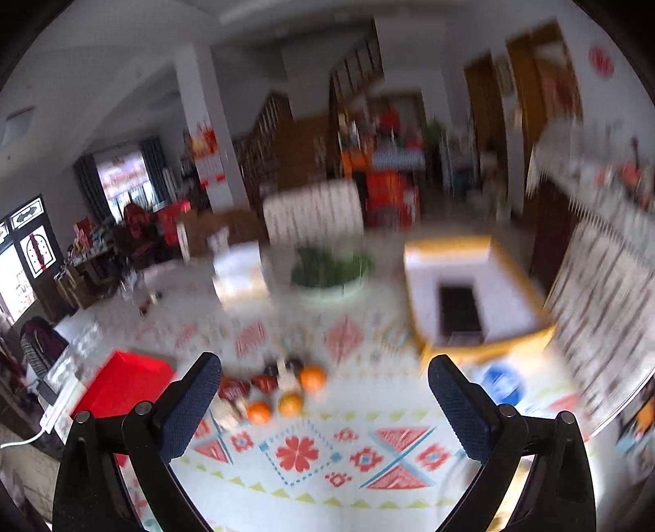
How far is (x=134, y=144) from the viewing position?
15.232ft

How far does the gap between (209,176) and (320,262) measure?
2.615 meters

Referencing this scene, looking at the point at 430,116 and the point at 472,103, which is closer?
the point at 472,103

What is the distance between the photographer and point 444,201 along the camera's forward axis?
3140 mm

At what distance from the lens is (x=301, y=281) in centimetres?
56.5

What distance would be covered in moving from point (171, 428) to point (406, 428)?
11.36 inches

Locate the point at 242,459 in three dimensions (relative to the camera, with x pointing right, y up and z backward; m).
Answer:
(-0.108, -0.237, -0.263)

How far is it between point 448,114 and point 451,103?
0.280m

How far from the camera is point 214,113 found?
2177mm

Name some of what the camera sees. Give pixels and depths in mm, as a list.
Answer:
- blue-and-white wipes packet (502, 385): 236 mm
- white tissue box (238, 274): 604 mm
- yellow-rimmed box (508, 307): 376 mm

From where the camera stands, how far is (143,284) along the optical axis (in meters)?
0.889

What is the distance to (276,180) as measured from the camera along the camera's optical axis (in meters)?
3.604

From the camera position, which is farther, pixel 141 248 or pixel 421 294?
pixel 141 248

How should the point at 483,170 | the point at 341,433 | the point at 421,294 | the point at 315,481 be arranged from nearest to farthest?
the point at 315,481 < the point at 341,433 < the point at 421,294 < the point at 483,170

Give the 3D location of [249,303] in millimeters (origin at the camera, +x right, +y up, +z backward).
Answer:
(-179, -50, -586)

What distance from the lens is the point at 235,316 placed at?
55.2 cm

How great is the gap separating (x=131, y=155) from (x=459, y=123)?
25.084 ft

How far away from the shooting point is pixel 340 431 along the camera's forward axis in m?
0.283
